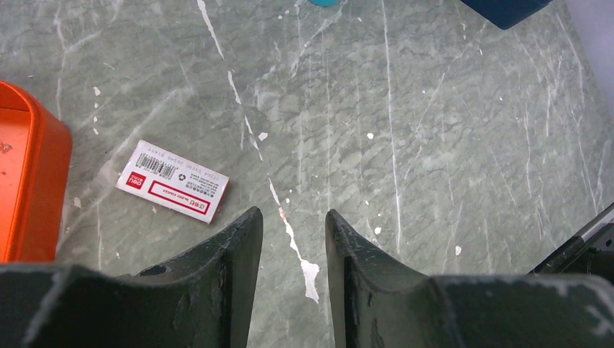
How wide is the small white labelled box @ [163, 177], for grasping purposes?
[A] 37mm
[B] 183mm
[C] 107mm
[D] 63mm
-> A
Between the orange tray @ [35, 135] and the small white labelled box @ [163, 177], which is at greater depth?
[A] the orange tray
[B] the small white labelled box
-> B
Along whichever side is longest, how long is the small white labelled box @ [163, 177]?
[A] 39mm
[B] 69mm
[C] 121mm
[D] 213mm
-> B
